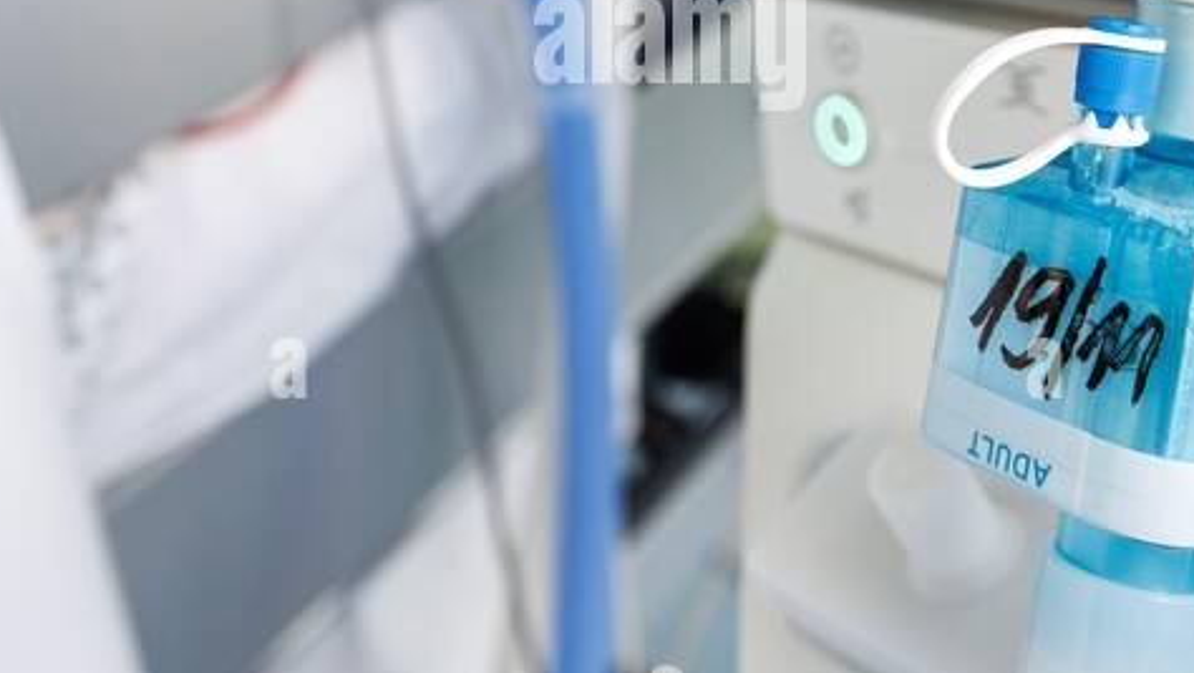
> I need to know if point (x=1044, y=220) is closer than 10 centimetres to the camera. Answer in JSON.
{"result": false}
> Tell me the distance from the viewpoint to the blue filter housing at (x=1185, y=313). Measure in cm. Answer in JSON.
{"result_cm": 22.3}
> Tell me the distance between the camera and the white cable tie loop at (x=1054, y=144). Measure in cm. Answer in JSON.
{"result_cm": 23.6}
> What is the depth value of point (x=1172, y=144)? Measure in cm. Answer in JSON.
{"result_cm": 23.6}
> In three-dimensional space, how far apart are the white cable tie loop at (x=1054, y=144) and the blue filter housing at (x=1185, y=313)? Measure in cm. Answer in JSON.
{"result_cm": 2.9}
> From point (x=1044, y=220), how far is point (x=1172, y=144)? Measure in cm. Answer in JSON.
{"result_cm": 2.0}
